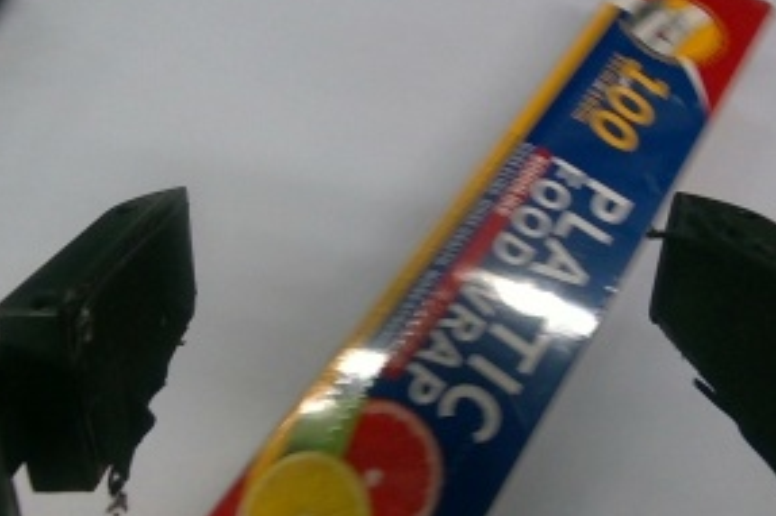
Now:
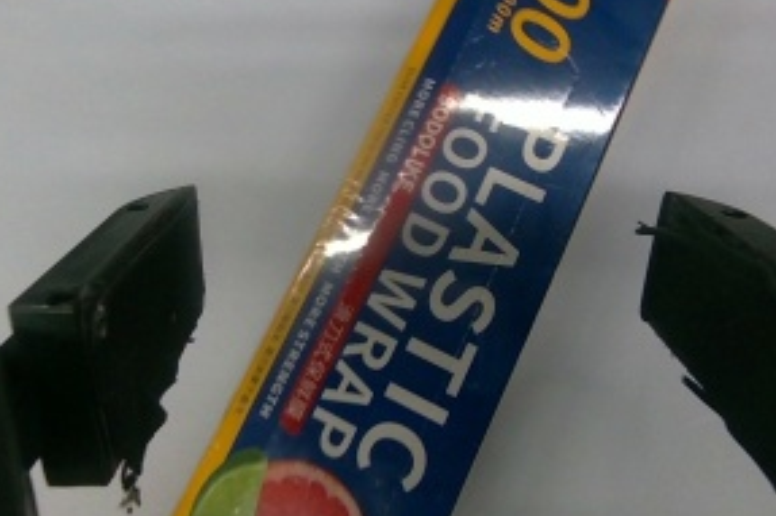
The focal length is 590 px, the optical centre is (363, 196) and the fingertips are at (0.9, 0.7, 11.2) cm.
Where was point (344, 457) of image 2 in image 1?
[429, 406]
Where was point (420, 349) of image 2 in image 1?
[502, 333]
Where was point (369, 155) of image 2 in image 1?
[472, 186]
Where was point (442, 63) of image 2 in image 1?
[538, 134]
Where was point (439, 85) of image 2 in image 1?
[535, 148]
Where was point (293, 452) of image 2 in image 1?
[387, 394]
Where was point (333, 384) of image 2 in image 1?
[427, 347]
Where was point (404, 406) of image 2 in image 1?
[483, 374]
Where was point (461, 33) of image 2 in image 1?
[553, 117]
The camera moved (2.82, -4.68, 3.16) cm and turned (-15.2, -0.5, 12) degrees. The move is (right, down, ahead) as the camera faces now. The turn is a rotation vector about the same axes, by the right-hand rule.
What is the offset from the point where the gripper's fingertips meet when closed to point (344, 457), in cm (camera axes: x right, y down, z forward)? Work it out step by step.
Same point in image 1: (429, 406)
Lens distortion: small
Without the rotation = (429, 406) rotated by (15.2, 0.5, -12) degrees = (455, 225)
Parallax in y = 225 - 457 = -232 px
Pixels from centre = 225 - 196 = 29 px
Depth = (focal length · move down - pixels from centre · move ahead) / parallax = (590 · (-4.68) - 29 · 3.16) / (-232) = (-2761.2 - 91.64) / (-232) = -2852.84 / (-232) = 12.3 cm
Right of the camera = (x - centre x) · depth / focal length = (344 - 363) · 12.3 / 590 = -0.4 cm
Down from the camera = (y - centre y) · depth / focal length = (457 - 196) · 12.3 / 590 = 5.4 cm
From the fingertips = (right, down, depth) - fingertips = (-0.4, 5.4, 12.3) - (0.9, 0.7, 11.2) = (-1.3, 4.7, 1.1) cm
If I closed now, would that point be between the fingertips? no
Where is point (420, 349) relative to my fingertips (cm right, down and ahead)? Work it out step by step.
Same point in image 1: (502, 333)
Lens distortion: small
Without the rotation = (502, 333) rotated by (15.2, 0.5, -12) degrees = (514, 144)
Parallax in y = 144 - 349 = -205 px
Pixels from centre = 144 - 196 = -52 px
Depth = (focal length · move down - pixels from centre · move ahead) / parallax = (590 · (-4.68) - (-52) · 3.16) / (-205) = (-2761.2 - (-164.32)) / (-205) = -2596.88 / (-205) = 12.7 cm
Right of the camera = (x - centre x) · depth / focal length = (420 - 363) · 12.7 / 590 = 1.2 cm
Down from the camera = (y - centre y) · depth / focal length = (349 - 196) · 12.7 / 590 = 3.3 cm
From the fingertips = (right, down, depth) - fingertips = (1.2, 3.3, 12.7) - (0.9, 0.7, 11.2) = (0.3, 2.6, 1.5) cm
If I closed now, would that point be between the fingertips? no
